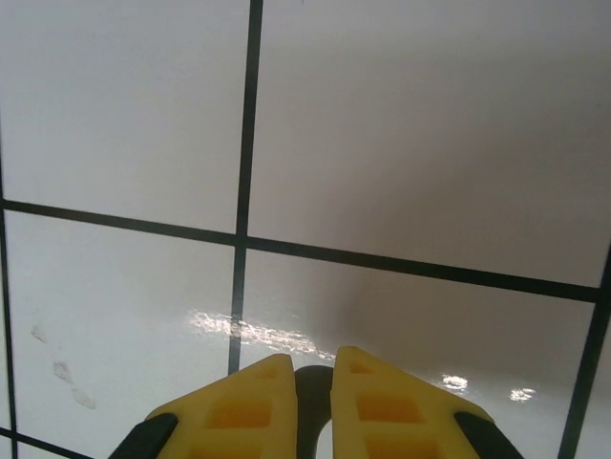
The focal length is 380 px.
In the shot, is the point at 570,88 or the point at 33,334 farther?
the point at 33,334

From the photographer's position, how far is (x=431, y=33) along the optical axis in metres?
0.095

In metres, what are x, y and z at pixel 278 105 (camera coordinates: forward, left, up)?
(0.108, 0.008, 0.037)

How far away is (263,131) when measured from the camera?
0.363ft

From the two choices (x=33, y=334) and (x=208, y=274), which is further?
(x=33, y=334)

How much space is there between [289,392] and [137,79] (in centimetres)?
10.5

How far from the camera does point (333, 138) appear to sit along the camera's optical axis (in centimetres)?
10.6

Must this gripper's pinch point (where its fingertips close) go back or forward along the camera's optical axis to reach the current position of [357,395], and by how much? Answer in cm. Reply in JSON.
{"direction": "back", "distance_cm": 2.4}

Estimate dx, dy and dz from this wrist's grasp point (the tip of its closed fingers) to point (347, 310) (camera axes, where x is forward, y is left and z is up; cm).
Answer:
(2.0, -1.1, 1.2)

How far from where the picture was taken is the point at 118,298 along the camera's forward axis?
13.4 cm

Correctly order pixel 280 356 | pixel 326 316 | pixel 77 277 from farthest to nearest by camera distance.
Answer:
pixel 77 277
pixel 326 316
pixel 280 356

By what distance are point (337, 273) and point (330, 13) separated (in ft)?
0.235

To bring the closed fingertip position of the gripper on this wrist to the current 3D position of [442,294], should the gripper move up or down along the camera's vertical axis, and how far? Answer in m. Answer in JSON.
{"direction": "up", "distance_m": 0.018}

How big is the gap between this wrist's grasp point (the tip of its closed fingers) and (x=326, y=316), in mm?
24

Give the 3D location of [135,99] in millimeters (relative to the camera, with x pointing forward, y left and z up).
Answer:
(120, 55, 43)

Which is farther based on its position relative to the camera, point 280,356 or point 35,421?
point 35,421

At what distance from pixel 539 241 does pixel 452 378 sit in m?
0.045

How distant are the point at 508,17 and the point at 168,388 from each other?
153 mm

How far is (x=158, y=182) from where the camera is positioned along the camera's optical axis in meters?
0.123

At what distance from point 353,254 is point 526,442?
0.071m

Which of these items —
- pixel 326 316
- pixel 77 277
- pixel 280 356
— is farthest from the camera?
pixel 77 277

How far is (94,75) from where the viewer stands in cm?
12.3

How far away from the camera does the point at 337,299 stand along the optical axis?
0.113m

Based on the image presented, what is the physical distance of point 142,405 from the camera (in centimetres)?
13.9

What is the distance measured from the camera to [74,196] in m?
0.132

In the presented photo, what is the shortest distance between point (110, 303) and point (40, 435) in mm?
74

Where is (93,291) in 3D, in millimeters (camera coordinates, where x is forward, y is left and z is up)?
(137, 78, -21)
